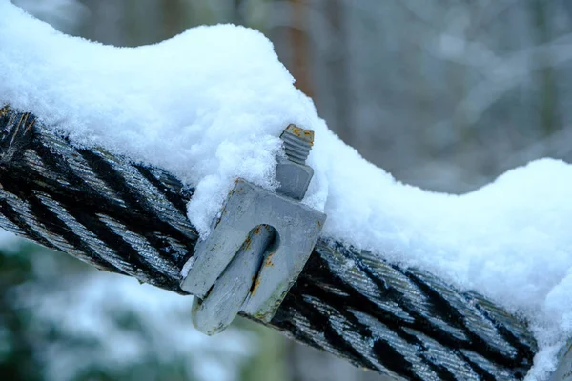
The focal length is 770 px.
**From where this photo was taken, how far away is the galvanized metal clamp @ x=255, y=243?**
16.6 in

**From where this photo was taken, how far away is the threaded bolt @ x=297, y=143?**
16.6 in

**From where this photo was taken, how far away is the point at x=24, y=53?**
17.3 in

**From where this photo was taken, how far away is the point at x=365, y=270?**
18.3 in

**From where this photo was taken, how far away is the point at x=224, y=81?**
17.8 in

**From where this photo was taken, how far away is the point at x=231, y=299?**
16.7 in

